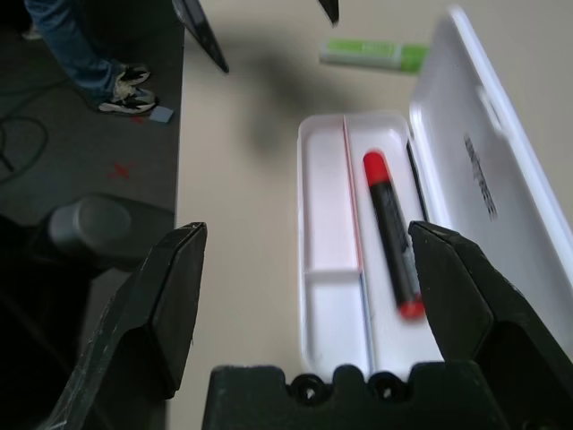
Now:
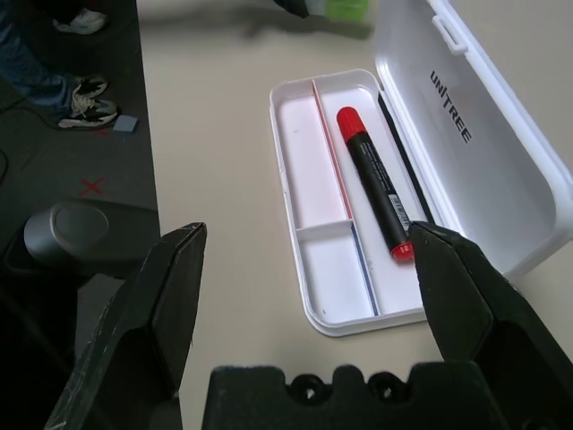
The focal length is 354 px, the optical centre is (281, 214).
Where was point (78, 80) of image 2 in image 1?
[123, 67]
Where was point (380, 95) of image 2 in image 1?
[409, 143]
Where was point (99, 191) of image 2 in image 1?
[127, 177]
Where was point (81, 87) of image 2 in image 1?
[125, 74]
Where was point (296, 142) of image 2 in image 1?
[319, 179]
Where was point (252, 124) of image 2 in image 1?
[278, 154]
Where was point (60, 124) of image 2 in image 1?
[100, 107]
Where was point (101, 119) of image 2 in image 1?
[139, 107]
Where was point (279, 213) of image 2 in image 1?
[291, 250]
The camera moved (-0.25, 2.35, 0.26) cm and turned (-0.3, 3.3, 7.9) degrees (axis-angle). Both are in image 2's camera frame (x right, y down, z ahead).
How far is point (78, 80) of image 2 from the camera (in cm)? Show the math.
Match in image 1: (123, 67)
Lens distortion: small
Without the rotation = (123, 67) rotated by (0.3, -3.3, -7.9) degrees = (78, 86)
Disparity in y = 86 - 80 = 6 px, too small to triangulate
Depth by eye ≈ 134.1 cm
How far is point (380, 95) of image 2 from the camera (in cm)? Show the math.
Match in image 1: (409, 143)
Lens distortion: small
Without the rotation = (409, 143) rotated by (0.3, -3.3, -7.9) degrees = (376, 127)
Disparity in y = 127 - 95 = 32 px
Pixels from centre = 127 - 214 = -87 px
Depth = (focal length × move down - pixels from centre × move ahead) / disparity = (354 × 2.35 - (-87) × 0.26) / 32 = (831.9 - (-22.62)) / 32 = 854.52 / 32 = 26.7 cm
